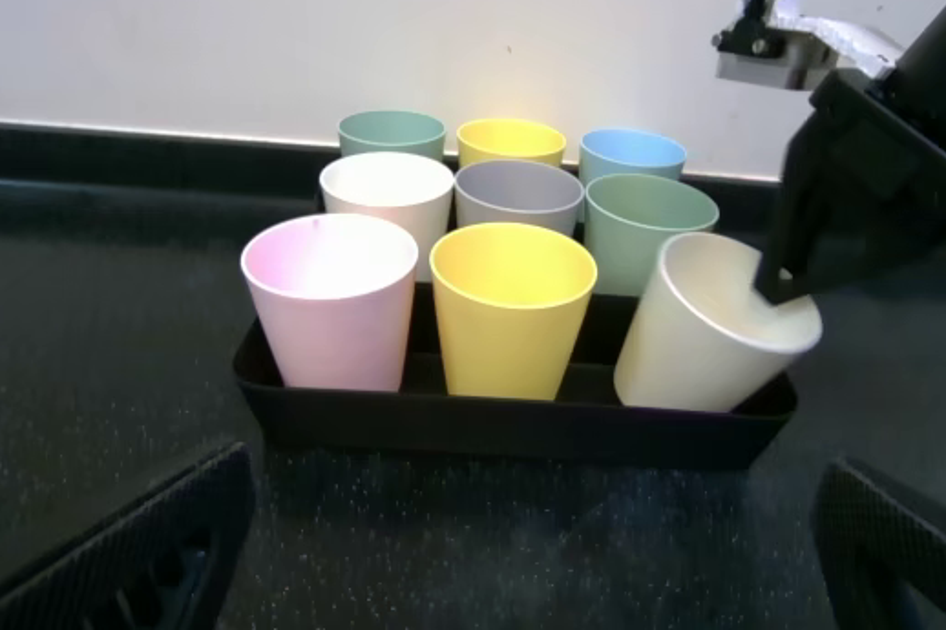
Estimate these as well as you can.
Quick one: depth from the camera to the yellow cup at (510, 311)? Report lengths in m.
0.253 meters.
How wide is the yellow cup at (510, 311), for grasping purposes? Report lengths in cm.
7.0 centimeters.
